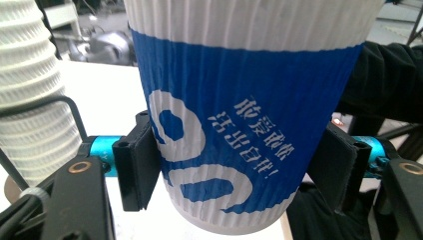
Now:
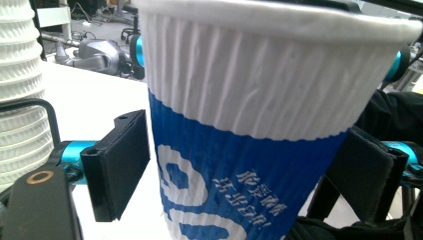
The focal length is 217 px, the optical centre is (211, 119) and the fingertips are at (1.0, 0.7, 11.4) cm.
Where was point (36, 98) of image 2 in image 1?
[58, 95]
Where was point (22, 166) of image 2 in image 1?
[57, 158]
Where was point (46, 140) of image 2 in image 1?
[73, 133]
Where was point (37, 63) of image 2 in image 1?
[53, 62]
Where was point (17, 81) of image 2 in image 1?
[39, 81]
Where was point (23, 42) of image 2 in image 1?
[37, 43]
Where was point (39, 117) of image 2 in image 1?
[64, 112]
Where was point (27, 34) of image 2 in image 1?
[40, 35]
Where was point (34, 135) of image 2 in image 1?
[62, 129]
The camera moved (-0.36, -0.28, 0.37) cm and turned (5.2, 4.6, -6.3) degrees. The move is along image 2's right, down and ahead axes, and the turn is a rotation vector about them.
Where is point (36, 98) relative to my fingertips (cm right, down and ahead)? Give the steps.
In image 1: (58, 95)
Lens distortion: small
Corrected for the turn = (58, 95) rotated by (-5.2, -4.6, 6.3) degrees = (35, 95)
Disparity in y = 95 - 98 = -3 px, too small to triangulate
Estimated depth ≈ 18.3 cm
Right of the camera = (x - centre x) * depth / focal length = (36 - 211) * 18.3 / 217 = -14.8 cm
Down from the camera = (y - centre y) * depth / focal length = (98 - 119) * 18.3 / 217 = -1.8 cm
From the fingertips = (right, down, depth) - fingertips = (-14.8, -1.8, 18.3) - (1.0, 0.7, 11.4) = (-15.8, -2.5, 6.9) cm
If I closed now, would that point be between the fingertips? no
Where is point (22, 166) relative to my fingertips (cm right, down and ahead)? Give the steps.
In image 1: (57, 158)
Lens distortion: small
Corrected for the turn = (57, 158) rotated by (-5.2, -4.6, 6.3) degrees = (21, 162)
Disparity in y = 162 - 166 = -4 px, too small to triangulate
Estimated depth ≈ 20.0 cm
Right of the camera ≈ -17.6 cm
Down from the camera ≈ 4.3 cm
From the fingertips = (right, down, depth) - fingertips = (-17.6, 4.3, 20.0) - (1.0, 0.7, 11.4) = (-18.6, 3.6, 8.6) cm
If I closed now, would that point be between the fingertips? no
